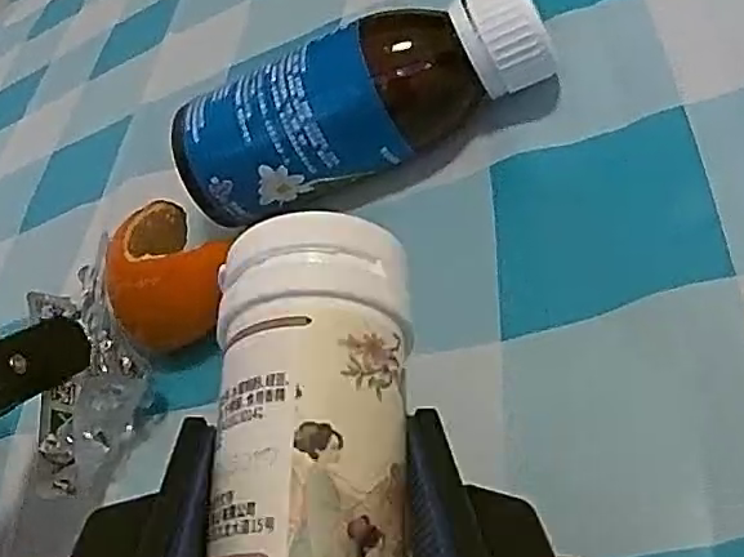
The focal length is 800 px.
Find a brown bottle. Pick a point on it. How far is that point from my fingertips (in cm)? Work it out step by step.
Where the fingertips would meet: at (315, 456), depth ~ 12.9 cm
Brown bottle: at (377, 89), depth ~ 20.6 cm
Ahead = object depth - fingertip depth = 20.6 - 12.9 = 7.7 cm
Right of the fingertips ~ 1.7 cm
Down from the fingertips ~ -7.5 cm
Distance = sqrt(ahead**2 + right**2 + down**2) = sqrt(7.7**2 + 1.7**2 + (-7.5)**2) = 10.9 cm
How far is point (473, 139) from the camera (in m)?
0.224
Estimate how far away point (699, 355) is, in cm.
14.6
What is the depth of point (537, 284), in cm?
18.1
